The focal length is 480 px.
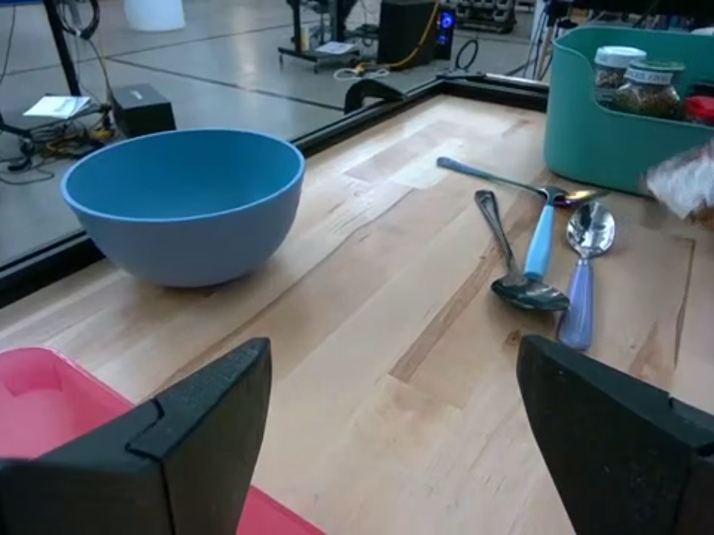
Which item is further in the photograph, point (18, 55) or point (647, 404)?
point (18, 55)

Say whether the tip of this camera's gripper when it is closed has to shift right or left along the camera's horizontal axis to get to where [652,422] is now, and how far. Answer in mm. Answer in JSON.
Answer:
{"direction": "right", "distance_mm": 32}

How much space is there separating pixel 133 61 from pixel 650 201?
5.263 m

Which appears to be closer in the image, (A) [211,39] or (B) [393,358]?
(B) [393,358]

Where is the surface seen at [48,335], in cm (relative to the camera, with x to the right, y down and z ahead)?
(-18.3, 4.0, 28.1)

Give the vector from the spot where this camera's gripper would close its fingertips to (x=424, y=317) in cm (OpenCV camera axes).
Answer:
(3.3, 1.1, 19.1)

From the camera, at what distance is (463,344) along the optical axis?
282 mm

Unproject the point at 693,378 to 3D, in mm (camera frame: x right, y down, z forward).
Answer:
(185, 61, 262)

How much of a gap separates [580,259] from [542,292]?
7.5 centimetres

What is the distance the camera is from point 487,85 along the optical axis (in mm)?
721

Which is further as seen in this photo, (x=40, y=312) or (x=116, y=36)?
(x=116, y=36)

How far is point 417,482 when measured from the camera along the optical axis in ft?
0.685

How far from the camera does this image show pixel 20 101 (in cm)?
333.5

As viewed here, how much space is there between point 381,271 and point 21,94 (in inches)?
162.62

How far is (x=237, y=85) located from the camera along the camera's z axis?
160.61 inches

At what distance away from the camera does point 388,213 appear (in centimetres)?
41.4

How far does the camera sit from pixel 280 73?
4431mm

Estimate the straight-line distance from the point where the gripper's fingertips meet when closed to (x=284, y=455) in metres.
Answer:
0.134

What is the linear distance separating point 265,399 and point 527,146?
0.527 m

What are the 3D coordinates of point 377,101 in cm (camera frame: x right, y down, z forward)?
(2.6, -21.9, 63.8)

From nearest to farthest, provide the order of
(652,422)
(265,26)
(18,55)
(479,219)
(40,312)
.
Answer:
(652,422) → (40,312) → (479,219) → (18,55) → (265,26)

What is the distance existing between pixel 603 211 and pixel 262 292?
27.3 cm

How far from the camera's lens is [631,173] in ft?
1.431

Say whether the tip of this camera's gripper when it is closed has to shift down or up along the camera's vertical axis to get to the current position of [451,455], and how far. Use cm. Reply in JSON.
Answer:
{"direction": "down", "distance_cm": 6.6}

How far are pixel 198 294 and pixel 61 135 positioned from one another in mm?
3276

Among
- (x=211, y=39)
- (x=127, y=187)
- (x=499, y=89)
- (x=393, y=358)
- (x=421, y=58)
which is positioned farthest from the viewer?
(x=211, y=39)

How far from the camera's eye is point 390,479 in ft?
0.686
